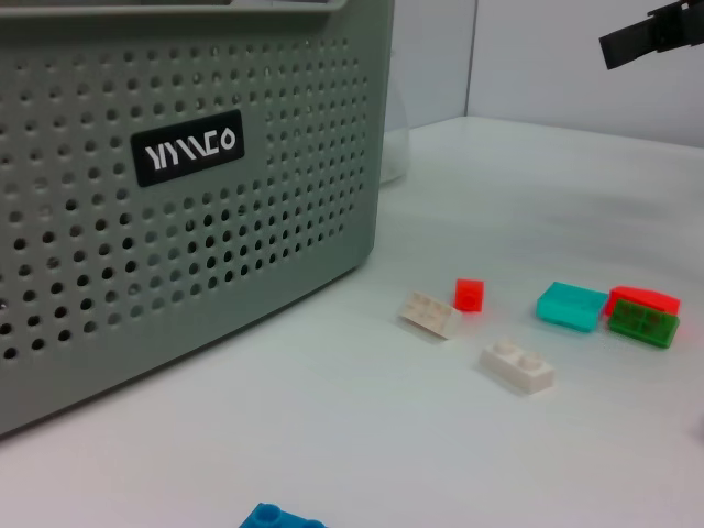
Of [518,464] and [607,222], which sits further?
[607,222]

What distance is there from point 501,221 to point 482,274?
11.4 cm

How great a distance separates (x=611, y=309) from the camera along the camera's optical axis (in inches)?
14.67

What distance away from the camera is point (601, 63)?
0.852 m

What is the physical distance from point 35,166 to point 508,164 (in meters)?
0.555

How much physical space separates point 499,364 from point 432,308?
0.053 metres

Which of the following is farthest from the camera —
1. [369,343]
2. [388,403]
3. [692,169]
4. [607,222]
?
[692,169]

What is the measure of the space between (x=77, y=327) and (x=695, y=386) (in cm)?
27.6

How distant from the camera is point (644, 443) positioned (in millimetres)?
275

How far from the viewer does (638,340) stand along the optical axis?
1.169ft

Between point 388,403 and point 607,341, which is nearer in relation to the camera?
point 388,403

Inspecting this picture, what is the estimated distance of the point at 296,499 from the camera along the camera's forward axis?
0.790 ft

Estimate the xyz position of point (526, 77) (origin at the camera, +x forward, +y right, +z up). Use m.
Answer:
(0.909, 0.244, 0.258)

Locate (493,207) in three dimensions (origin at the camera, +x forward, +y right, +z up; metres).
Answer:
(0.568, 0.125, 0.052)

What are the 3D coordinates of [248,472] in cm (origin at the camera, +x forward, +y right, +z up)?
(25.3, -3.6, -7.7)

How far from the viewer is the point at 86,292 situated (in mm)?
264

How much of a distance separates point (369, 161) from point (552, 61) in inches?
23.16

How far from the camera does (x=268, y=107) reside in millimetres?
314

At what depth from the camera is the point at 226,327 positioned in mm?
331

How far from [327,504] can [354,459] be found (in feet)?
0.087

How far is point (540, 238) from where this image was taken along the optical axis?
50.1cm

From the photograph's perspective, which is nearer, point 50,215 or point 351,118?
point 50,215

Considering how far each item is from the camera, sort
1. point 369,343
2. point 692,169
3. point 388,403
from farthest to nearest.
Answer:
point 692,169
point 369,343
point 388,403
